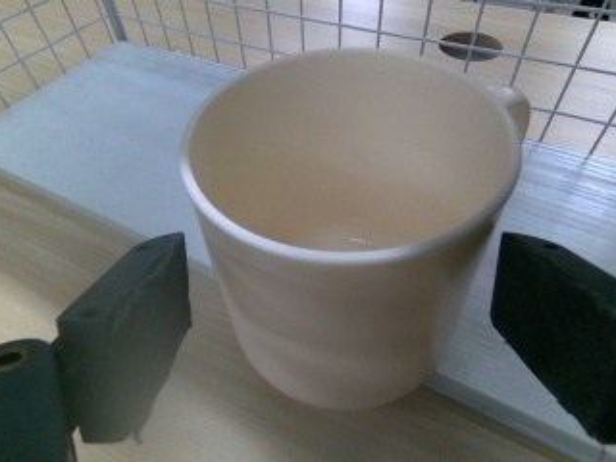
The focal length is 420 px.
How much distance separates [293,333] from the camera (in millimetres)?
87

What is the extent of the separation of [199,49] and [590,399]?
1.226 feet

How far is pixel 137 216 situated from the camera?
0.704 feet

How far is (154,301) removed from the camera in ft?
0.259

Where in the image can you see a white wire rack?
(570, 87)

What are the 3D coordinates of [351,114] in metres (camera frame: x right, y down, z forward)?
(0.015, -0.039, 0.141)

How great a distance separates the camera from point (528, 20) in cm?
37.6

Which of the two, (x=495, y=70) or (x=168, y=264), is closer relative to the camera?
(x=168, y=264)

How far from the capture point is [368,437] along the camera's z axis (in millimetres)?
155

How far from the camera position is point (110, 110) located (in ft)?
0.918

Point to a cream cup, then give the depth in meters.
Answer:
(349, 231), 0.180 meters

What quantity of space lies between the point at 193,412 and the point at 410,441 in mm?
84

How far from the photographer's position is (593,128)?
265 millimetres

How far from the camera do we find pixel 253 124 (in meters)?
0.127

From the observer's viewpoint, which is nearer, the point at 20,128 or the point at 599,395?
the point at 599,395

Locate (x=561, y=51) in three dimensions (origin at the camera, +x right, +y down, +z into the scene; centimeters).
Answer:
(20.1, -14.3, 33.3)

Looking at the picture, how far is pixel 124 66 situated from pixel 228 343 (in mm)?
250

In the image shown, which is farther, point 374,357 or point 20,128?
point 20,128

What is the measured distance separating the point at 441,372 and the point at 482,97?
10.1 centimetres
